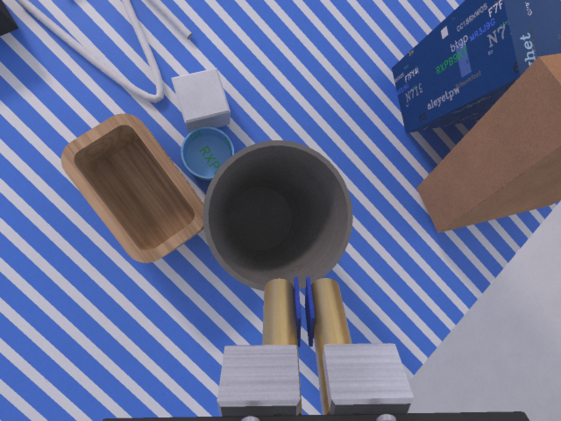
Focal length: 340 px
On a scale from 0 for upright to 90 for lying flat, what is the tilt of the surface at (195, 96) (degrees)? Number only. 90
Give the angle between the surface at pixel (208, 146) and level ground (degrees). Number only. 0
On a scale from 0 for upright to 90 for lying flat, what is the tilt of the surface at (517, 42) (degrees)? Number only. 89
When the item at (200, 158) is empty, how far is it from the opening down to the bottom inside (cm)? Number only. 1.7
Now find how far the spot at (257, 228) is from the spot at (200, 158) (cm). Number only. 7.5
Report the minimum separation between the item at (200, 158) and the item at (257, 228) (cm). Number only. 1.4
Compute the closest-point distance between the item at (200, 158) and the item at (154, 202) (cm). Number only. 0.6
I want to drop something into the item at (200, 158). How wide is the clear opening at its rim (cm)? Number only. 3.8
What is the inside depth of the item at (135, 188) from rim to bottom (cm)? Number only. 4.2
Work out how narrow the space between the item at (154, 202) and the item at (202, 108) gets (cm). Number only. 2.4
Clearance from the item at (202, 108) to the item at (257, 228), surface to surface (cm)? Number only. 5.0
